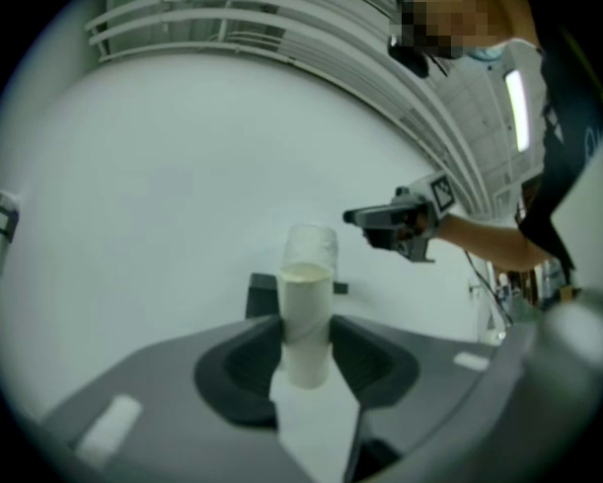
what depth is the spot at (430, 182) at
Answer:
About 7.2 inches from the camera.
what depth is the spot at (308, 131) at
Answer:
About 20.1 inches from the camera.
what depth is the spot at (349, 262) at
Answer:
About 15.3 inches from the camera.
